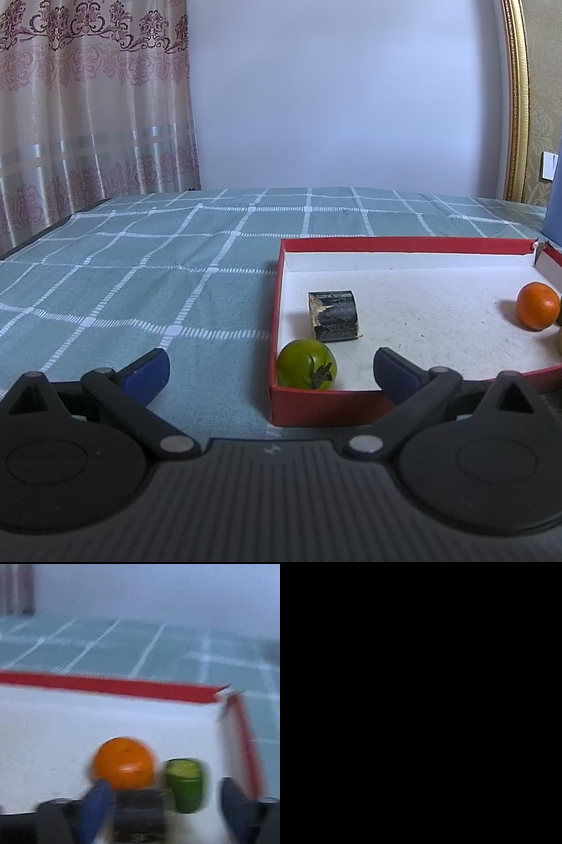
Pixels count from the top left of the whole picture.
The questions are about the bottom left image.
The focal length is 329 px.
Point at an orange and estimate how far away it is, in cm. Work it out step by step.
Position in the image: (122, 762)
Opposite edges: (91, 764), (155, 764)
Size in the image = 155 - 91 = 64 px
True size ≈ 4.4 cm
Depth = focal length × true size / size in the image = 329 × 4.4 / 64 = 22.6 cm
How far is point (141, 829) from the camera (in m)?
0.17
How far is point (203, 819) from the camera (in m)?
0.21
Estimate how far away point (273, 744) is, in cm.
30.1
